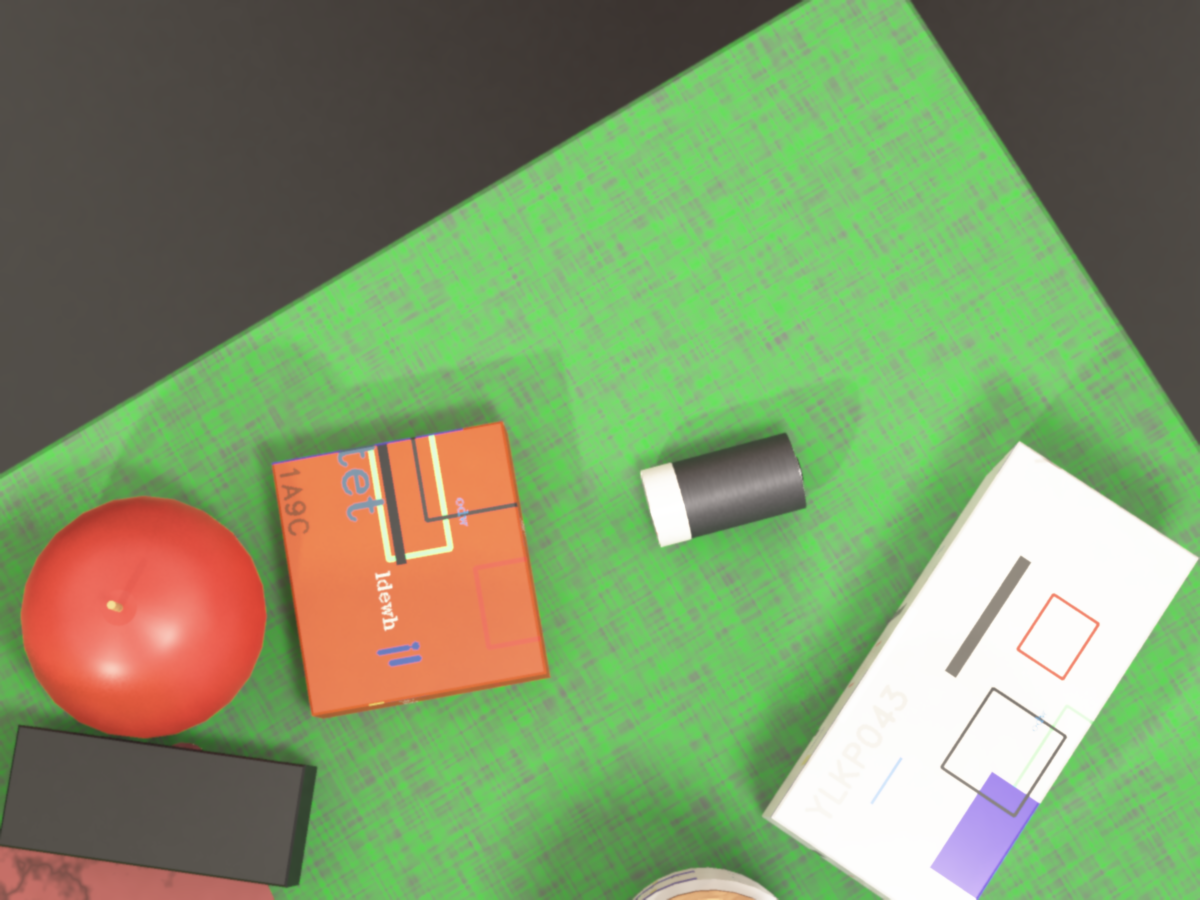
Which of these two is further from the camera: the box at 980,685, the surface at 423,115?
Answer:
the surface at 423,115
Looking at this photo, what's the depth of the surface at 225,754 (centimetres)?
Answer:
76.2 centimetres
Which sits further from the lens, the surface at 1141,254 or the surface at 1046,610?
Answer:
the surface at 1141,254
